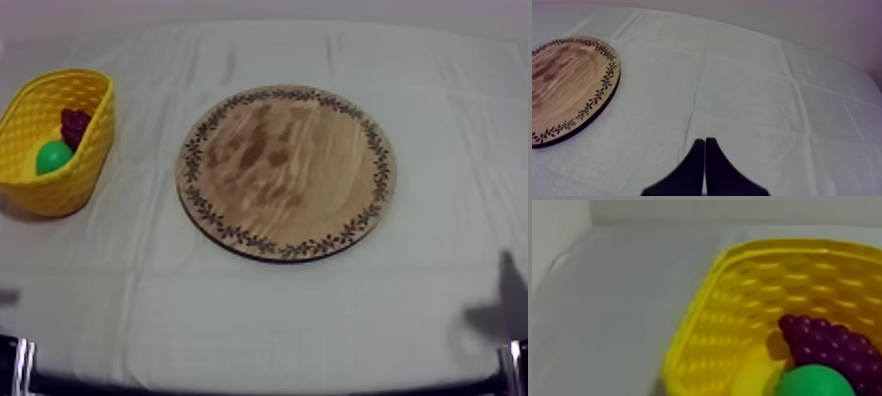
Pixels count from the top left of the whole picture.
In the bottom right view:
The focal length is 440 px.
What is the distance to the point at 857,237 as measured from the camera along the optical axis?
65.9 centimetres

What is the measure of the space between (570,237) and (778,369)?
1.501ft

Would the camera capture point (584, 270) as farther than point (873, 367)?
Yes

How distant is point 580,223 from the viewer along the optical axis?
0.737 metres

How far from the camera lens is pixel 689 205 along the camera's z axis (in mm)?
736

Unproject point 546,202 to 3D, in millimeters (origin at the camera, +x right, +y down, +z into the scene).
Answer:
(-245, -143, 626)

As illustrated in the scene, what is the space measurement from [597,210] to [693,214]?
0.591 feet

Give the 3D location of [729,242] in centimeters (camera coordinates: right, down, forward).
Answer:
(3.4, -8.3, 65.9)

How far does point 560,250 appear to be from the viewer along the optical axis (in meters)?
0.674

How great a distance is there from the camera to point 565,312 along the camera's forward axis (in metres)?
0.557

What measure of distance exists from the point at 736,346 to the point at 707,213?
1.285 ft

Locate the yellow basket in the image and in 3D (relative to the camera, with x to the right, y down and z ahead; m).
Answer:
(720, 289), at (0.012, -0.007, 0.373)

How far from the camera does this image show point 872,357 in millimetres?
347

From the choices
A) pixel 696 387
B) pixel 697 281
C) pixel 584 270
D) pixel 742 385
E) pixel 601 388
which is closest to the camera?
pixel 696 387

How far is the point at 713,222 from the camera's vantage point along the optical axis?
0.740 metres

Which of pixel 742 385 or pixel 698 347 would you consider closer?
pixel 698 347

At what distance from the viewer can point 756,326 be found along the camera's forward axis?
410mm

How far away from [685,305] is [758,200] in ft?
0.874
